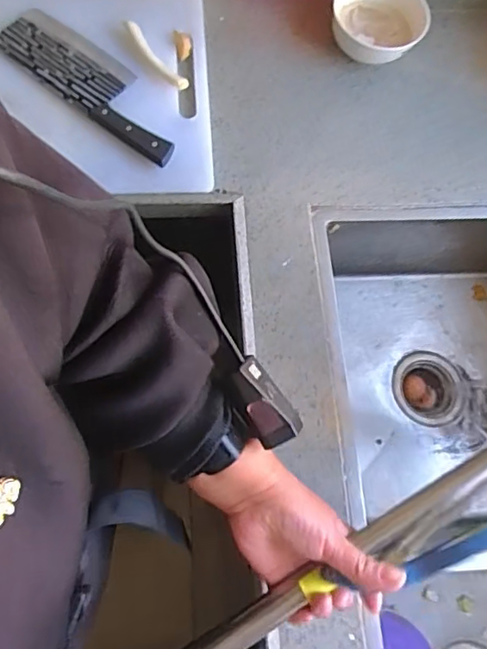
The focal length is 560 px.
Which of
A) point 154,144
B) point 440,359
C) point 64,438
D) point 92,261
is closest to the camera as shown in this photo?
point 64,438

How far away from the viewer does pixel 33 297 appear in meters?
0.247

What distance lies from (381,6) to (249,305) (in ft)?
1.509

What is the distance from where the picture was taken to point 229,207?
2.274ft

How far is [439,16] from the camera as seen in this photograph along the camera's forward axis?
796 mm

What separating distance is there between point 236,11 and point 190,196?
0.993ft

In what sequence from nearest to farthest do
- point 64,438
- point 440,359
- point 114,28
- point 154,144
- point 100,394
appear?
point 64,438
point 100,394
point 154,144
point 114,28
point 440,359

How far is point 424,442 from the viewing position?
0.861 meters

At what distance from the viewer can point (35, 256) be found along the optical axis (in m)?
0.242

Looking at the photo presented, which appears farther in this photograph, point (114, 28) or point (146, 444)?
point (114, 28)

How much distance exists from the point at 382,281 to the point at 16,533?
75.6cm

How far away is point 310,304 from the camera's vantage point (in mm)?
670

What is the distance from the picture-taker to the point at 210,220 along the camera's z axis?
2.359 ft

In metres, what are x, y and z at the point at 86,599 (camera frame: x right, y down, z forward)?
(-0.112, 0.189, 0.411)

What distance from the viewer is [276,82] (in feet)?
2.436

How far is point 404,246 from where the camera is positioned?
81.7 cm

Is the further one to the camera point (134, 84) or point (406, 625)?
point (406, 625)

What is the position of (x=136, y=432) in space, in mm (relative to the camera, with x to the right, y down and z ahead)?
(-80, 77, 420)

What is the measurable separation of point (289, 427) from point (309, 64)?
53.7 centimetres

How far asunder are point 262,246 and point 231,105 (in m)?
0.212

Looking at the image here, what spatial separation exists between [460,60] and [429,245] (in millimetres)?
266

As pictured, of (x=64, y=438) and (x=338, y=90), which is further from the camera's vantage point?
(x=338, y=90)

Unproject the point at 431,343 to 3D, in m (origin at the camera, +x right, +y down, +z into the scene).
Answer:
(0.286, 0.022, 0.903)
